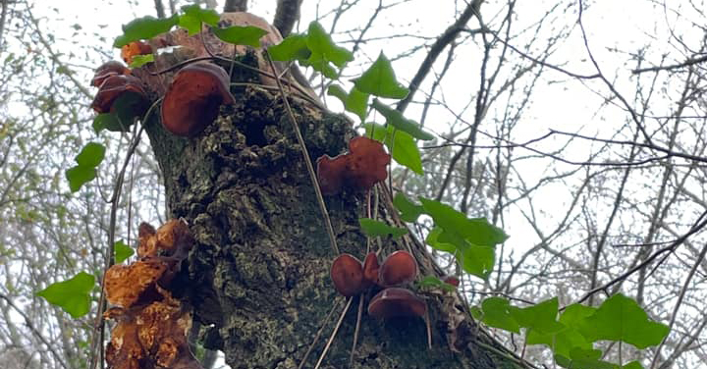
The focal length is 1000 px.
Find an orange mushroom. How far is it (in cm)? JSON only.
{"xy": [194, 98], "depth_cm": 71.3}
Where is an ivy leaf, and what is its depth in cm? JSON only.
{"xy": [623, 324], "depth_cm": 67.1}
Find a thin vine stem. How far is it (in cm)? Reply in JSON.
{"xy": [305, 160], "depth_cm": 71.2}
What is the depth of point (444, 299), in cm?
67.3
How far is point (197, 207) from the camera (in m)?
0.71
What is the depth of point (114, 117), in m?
0.80
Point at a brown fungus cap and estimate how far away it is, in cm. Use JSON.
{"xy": [353, 167], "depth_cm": 70.7}
